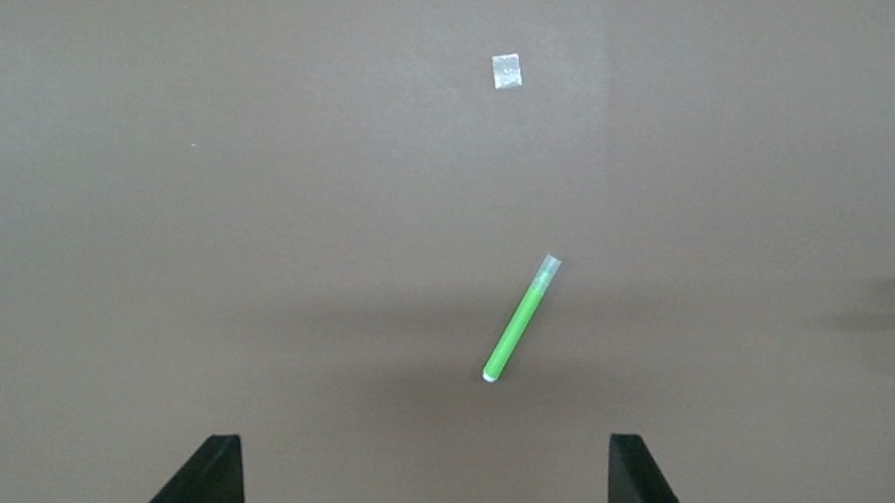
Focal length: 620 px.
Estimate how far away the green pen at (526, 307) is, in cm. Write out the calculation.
Real span ≈ 13.0 cm
Endpoints: (486, 380), (554, 259)
Span in pixels = √((554 - 486)² + (380 - 259)²) = 139 px
Distance = focal length × real span / span in pixels = 620 × 13.0 / 139 = 58.0 cm
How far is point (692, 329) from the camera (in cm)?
57.5
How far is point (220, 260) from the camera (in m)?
0.587
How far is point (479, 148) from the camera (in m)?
0.570
